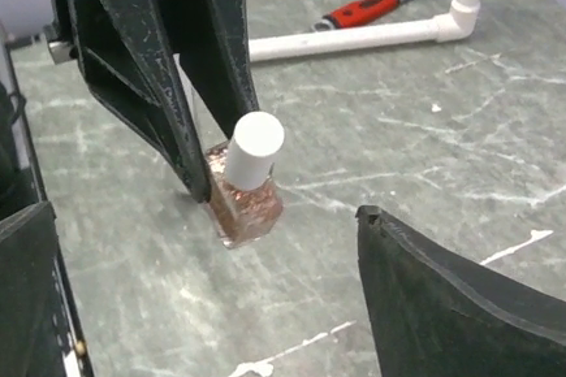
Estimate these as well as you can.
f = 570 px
Q: If the jaws kept going straight ahead, would they pass within 4 centimetres of the white pipe fitting at pixel (256, 133)?
A: Yes
Q: Approach-axis distance from fingertips to the white pipe fitting at pixel (256, 133), please. [centimetres] A rough figure will do. Write numbers in words.
A: Four centimetres
